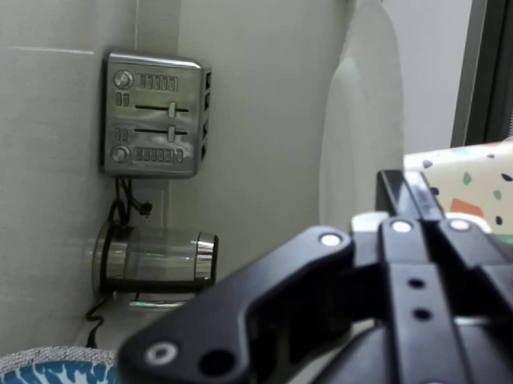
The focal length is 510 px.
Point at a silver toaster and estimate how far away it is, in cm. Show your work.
Position in the image: (157, 107)
Edge pixels: (153, 176), (159, 56)
Size in pixels = √((159 − 153)² + (176 − 56)²) = 120 px
Physical size ≈ 24.0 cm
Distance = focal length × physical size / size in pixels = 510 × 24.0 / 120 = 102.0 cm
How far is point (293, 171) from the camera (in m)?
1.351
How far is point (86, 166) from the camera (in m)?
0.943
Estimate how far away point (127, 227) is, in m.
1.127
